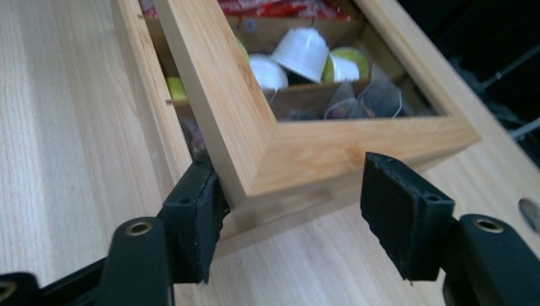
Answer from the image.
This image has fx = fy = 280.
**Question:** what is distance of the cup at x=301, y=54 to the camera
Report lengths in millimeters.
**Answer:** ~221 mm

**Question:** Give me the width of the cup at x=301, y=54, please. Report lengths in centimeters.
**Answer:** ~4.0 cm

